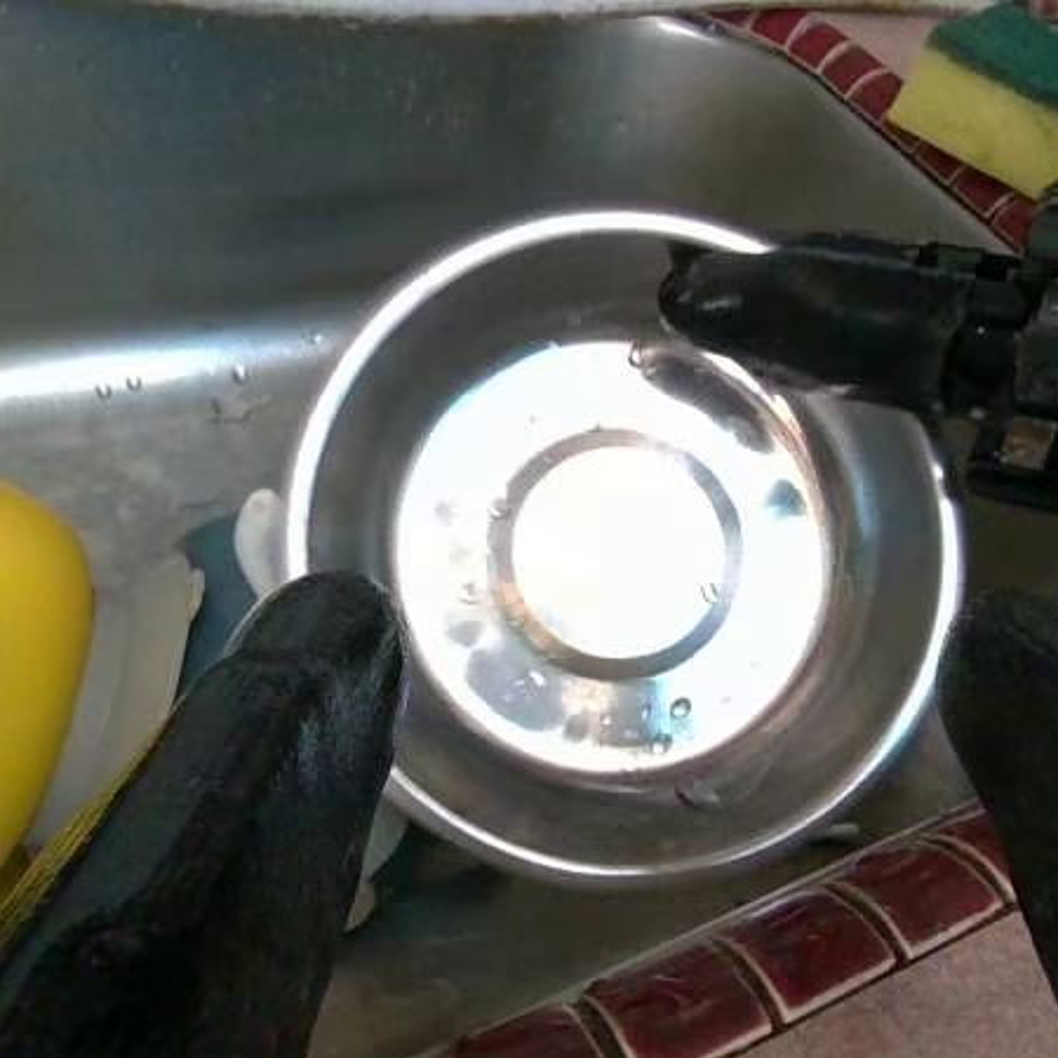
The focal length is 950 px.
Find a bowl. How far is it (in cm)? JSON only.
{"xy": [671, 574], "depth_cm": 20.6}
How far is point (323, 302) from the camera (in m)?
0.377
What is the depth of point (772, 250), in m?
0.200
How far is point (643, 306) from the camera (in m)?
0.216
